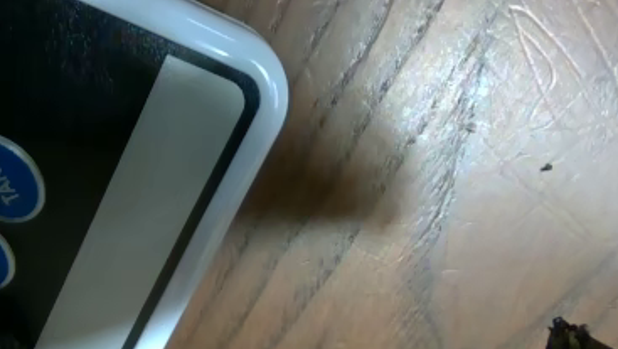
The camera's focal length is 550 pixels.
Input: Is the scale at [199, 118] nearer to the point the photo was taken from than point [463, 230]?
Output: yes
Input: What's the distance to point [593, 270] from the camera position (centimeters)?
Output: 14.9
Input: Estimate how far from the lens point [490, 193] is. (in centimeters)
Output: 12.9
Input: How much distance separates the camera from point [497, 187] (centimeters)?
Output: 12.8
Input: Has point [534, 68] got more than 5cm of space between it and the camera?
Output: yes
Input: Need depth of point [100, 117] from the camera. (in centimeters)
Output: 7.9
